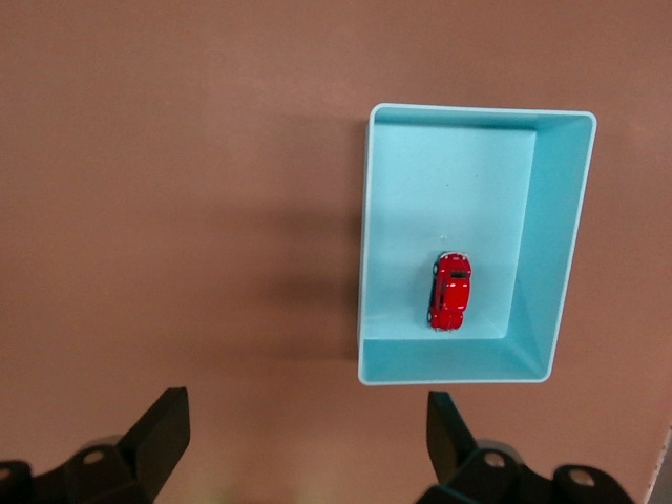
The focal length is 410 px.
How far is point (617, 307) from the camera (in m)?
0.590
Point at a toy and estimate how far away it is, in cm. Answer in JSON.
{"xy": [452, 286], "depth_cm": 52.8}
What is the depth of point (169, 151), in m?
0.495
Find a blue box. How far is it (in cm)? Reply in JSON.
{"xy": [479, 183], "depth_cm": 53.0}
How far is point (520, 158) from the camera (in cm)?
52.4
